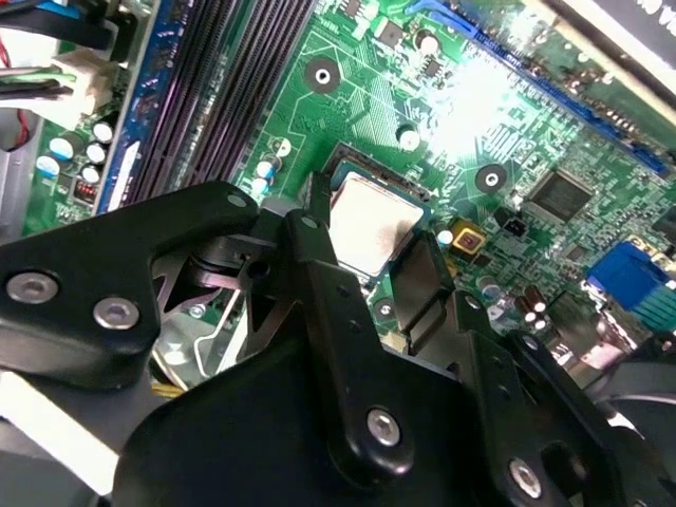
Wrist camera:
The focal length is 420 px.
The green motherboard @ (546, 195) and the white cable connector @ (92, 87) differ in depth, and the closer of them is the white cable connector.
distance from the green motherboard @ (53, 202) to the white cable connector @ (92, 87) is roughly 6 centimetres
